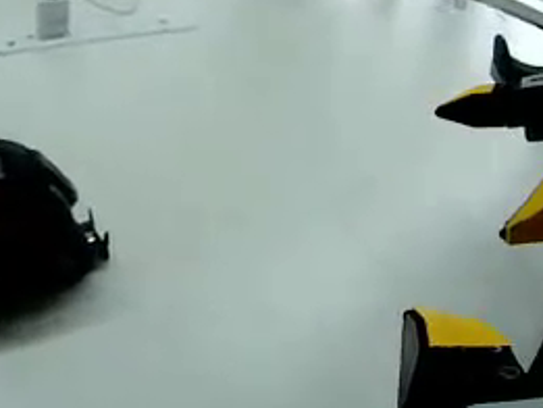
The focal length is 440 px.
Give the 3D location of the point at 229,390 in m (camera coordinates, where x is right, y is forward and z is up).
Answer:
(-0.016, 0.211, -0.096)

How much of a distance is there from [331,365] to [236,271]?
3.35 inches

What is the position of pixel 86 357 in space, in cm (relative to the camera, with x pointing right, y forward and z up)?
(-8.9, 20.3, -8.3)

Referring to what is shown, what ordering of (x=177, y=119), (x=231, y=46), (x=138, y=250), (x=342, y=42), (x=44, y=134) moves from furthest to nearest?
1. (x=342, y=42)
2. (x=231, y=46)
3. (x=177, y=119)
4. (x=44, y=134)
5. (x=138, y=250)

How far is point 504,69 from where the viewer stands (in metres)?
0.586

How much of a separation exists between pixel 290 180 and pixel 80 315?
0.657 ft

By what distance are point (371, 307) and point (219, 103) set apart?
10.69 inches

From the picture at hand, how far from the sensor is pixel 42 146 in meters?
0.325

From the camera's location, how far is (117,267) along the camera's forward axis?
0.253m

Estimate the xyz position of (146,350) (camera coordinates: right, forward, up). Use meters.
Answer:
(-0.061, 0.216, -0.079)

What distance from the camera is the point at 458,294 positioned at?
0.962ft

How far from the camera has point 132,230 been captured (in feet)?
0.922

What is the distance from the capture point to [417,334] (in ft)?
0.356

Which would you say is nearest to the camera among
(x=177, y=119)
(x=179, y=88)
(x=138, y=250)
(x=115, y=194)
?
(x=138, y=250)

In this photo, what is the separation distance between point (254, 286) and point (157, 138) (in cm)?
17.4

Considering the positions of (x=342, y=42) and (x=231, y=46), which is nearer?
(x=231, y=46)

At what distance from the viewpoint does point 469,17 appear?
126.0cm

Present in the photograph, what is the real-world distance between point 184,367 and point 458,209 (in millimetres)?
275

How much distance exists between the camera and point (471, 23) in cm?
117.5

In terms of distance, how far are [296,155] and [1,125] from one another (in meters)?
0.268

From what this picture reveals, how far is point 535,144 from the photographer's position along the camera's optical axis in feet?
1.752

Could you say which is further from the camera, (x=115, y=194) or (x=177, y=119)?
(x=177, y=119)

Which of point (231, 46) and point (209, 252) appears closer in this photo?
point (209, 252)
